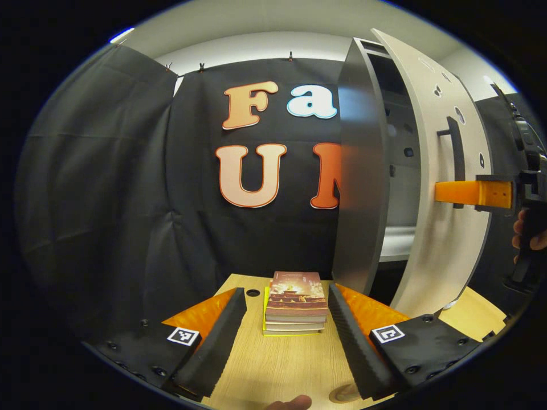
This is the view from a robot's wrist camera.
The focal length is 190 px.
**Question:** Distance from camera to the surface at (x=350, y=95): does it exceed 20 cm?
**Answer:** yes

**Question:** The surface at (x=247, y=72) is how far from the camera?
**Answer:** about 77.2 cm

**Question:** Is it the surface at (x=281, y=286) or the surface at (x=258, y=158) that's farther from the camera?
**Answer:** the surface at (x=258, y=158)

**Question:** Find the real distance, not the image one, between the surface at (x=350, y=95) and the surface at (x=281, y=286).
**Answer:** about 71.6 cm

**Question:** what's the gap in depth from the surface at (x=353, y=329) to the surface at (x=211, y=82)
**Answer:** about 71.6 cm

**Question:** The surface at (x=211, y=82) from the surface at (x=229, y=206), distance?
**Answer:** about 83.0 cm

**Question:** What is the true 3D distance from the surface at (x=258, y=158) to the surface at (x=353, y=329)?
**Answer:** about 78.7 cm

